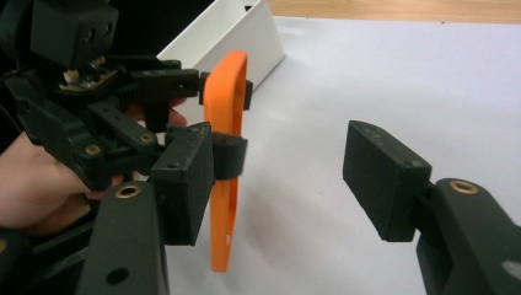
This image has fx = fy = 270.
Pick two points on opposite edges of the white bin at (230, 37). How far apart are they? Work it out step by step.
Actual size ≈ 13.9 cm
Edge pixels: (189, 24), (283, 50)
Size in pixels = √((283 - 189)² + (50 - 24)²) = 98 px
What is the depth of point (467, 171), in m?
0.209
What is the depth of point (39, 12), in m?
0.129
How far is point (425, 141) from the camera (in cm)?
23.7
